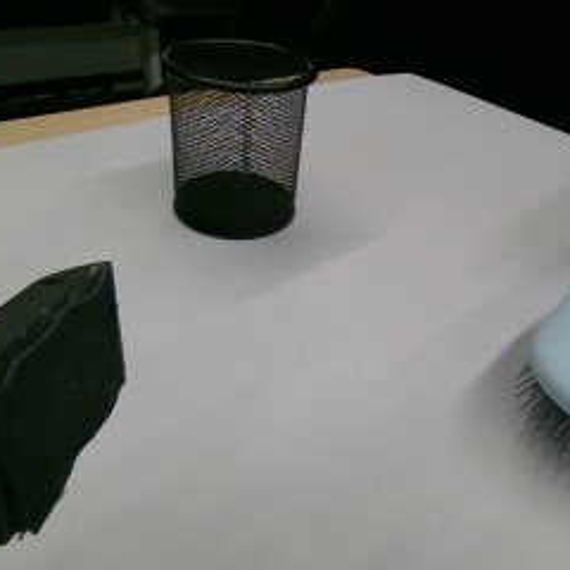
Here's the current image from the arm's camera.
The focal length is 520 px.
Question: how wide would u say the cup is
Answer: 0.075 m

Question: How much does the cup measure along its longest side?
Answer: 0.127 m

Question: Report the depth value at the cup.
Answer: 0.282 m

